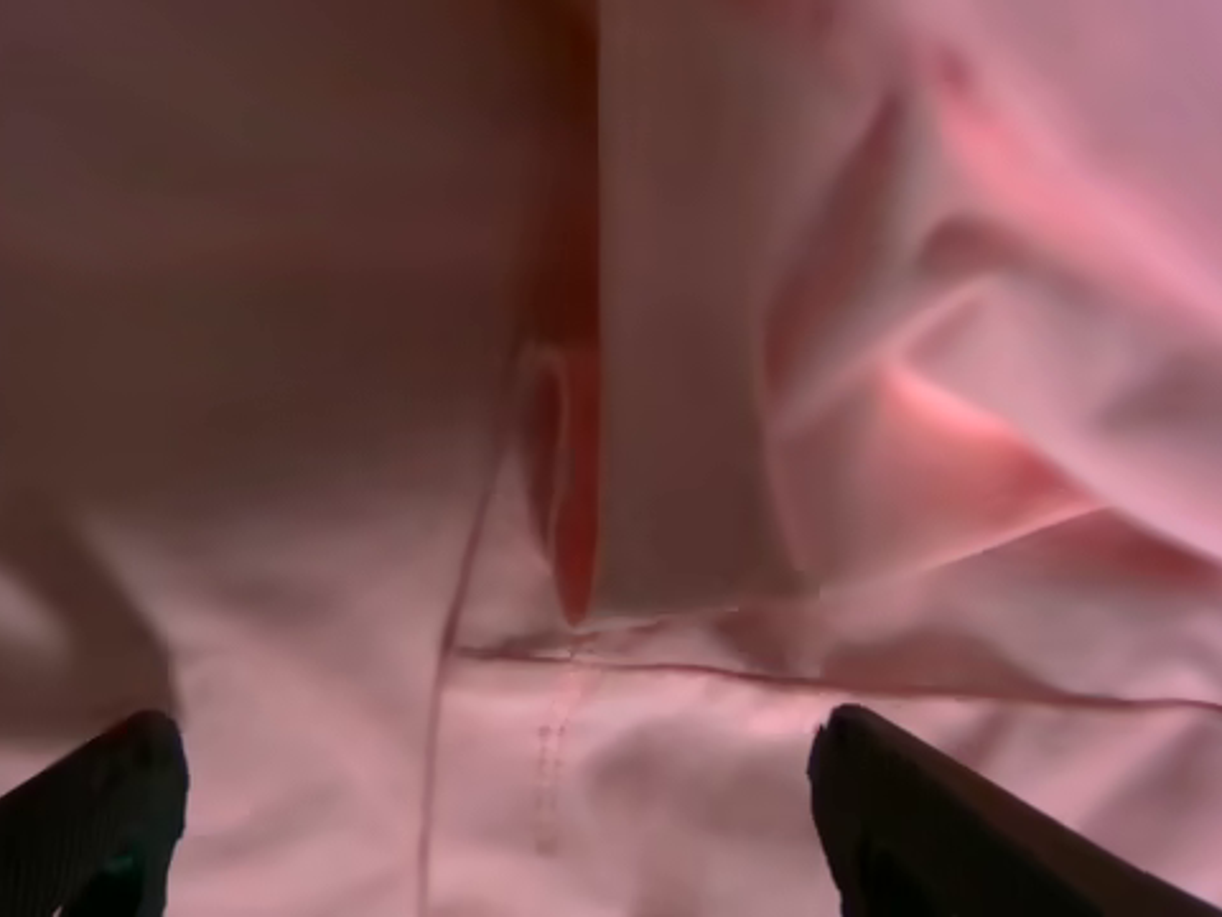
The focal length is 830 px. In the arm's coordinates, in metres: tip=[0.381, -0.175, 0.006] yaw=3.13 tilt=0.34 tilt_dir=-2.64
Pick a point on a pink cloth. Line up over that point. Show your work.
Pink cloth: at (128, 454)
Going straight down, the gripper lands at: (458, 683)
Error right in the picture ≈ -0.036 m
Error up in the picture ≈ 0.034 m
Picture right, in the arm's axes = (cos(yaw), sin(yaw)) = (cos(3.13), sin(3.13)) = (-1.000, 0.012)
Picture up, in the arm's axes = (-sin(yaw), cos(yaw)) = (-0.012, -1.000)
Move = error right · picture right + error up · picture up = -0.036 · (-1.000, 0.012) + 0.034 · (-0.012, -1.000) = (0.036, -0.034) m
New position = tip + move = (0.381, -0.175) + (0.036, -0.034) = (0.417, -0.209) m
Length of the move = √(0.036² + (-0.034)²) = 0.050 m
Lined up before moving (within 0.02 m)? 0.050 ≥ 0.02, so no
